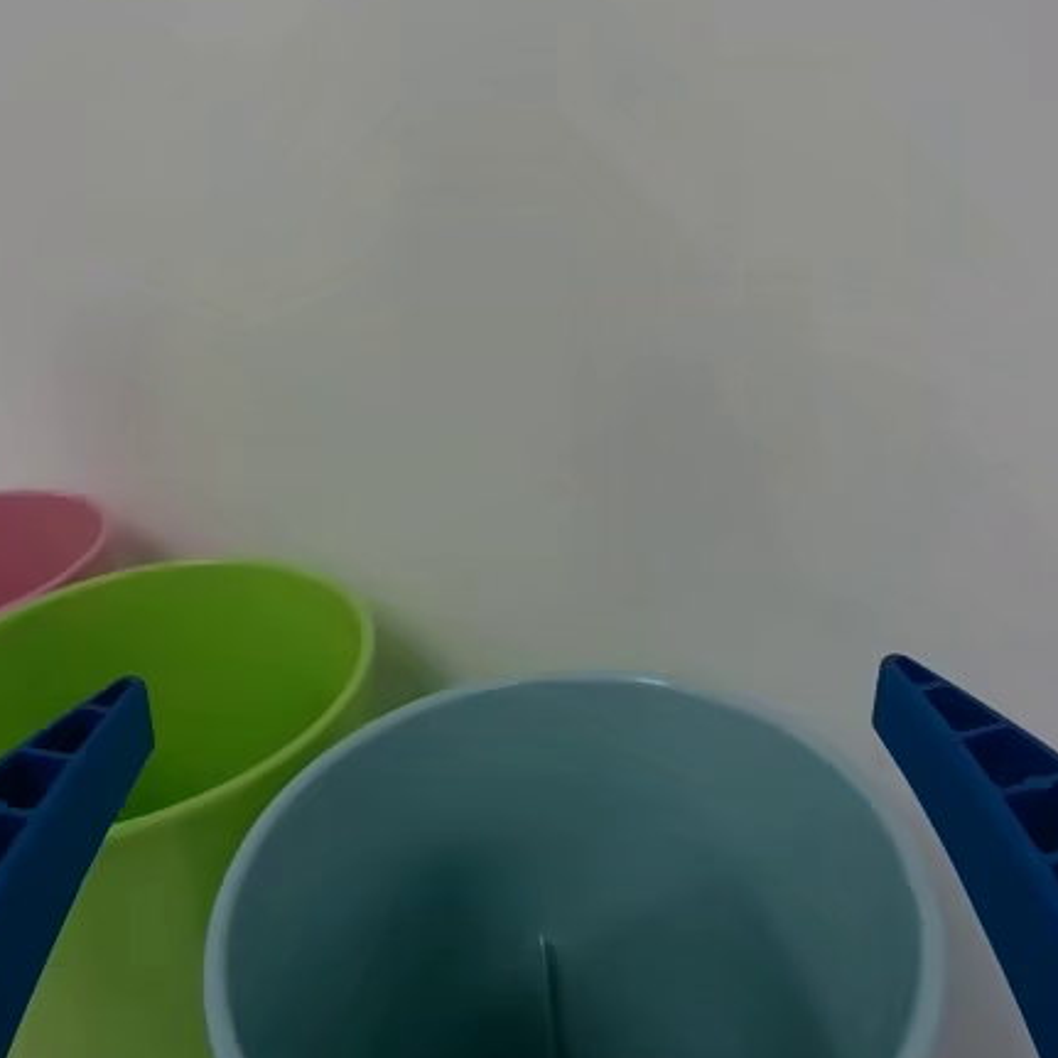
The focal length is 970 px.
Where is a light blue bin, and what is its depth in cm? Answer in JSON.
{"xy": [565, 907], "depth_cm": 31.1}
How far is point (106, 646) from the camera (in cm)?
39.1
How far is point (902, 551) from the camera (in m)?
0.258
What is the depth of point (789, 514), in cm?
27.3
